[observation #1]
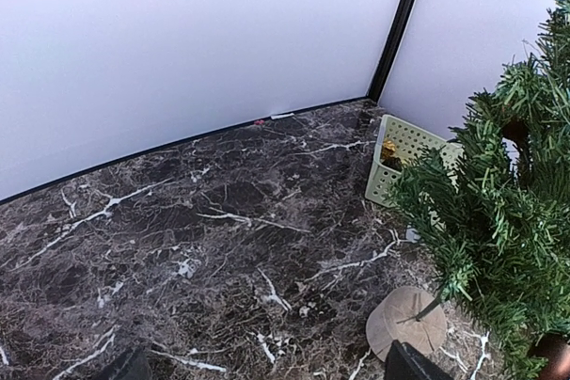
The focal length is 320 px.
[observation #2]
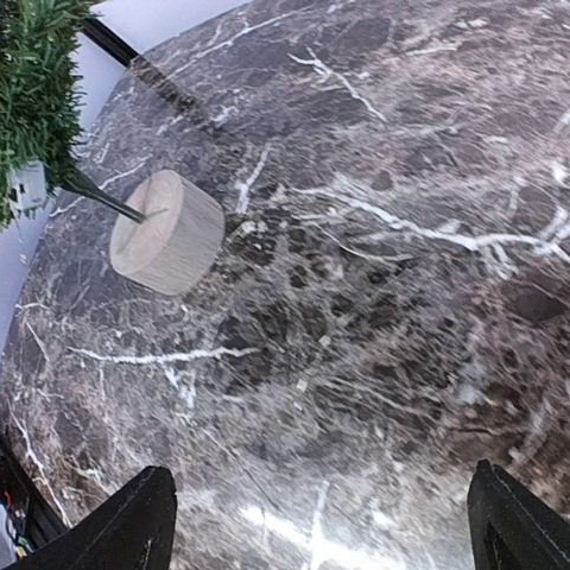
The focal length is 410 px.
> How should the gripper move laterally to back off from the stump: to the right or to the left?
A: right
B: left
A
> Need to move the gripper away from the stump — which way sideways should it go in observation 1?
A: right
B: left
B
